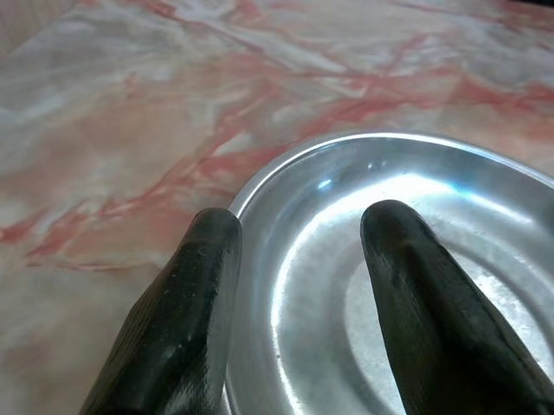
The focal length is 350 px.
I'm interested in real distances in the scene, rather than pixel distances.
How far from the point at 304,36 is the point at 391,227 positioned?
0.312 meters

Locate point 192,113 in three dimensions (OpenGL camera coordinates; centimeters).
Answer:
(-5.9, 6.4, -23.5)

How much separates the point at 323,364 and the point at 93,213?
0.127 meters

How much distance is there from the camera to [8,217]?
0.528 ft

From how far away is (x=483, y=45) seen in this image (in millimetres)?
406

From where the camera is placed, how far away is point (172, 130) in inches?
8.66

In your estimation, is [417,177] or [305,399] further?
[417,177]

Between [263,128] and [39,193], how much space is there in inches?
5.20

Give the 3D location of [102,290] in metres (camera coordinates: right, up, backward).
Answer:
(-0.073, -0.034, -0.143)

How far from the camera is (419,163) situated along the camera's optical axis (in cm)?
20.1

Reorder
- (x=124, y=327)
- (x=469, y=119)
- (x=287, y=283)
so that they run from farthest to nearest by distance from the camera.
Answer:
(x=469, y=119), (x=287, y=283), (x=124, y=327)

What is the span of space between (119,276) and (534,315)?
186 mm

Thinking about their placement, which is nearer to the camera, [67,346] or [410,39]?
[67,346]

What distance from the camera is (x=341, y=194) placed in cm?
19.2

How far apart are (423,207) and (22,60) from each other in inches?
11.55

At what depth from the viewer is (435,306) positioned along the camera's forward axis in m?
0.063

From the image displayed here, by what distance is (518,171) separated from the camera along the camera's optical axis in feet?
0.632

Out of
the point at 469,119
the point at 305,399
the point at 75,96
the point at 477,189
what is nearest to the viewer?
the point at 305,399

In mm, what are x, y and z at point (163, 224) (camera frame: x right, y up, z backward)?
(-57, -8, -170)

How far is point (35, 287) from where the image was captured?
141 mm

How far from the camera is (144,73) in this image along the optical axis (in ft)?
0.859

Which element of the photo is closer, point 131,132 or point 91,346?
point 91,346

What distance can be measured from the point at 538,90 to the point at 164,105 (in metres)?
0.350
